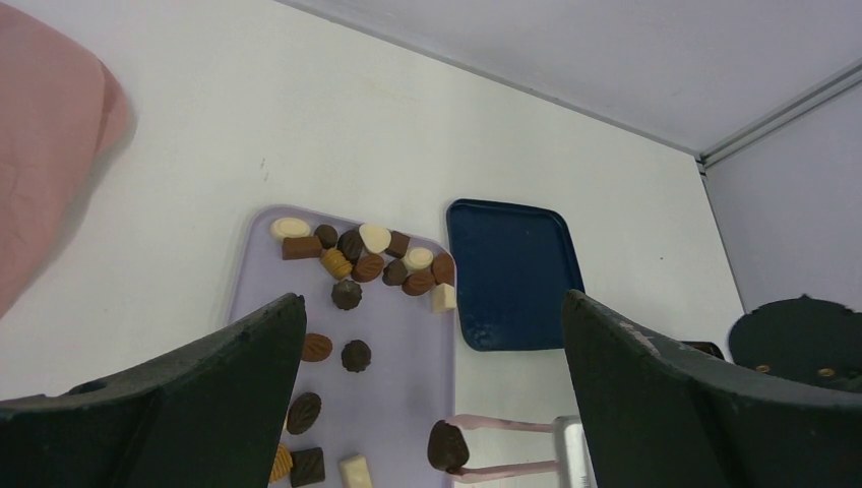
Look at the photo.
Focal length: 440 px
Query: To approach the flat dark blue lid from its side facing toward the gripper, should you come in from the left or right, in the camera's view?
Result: Left
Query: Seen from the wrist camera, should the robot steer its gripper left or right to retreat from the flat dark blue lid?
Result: Left
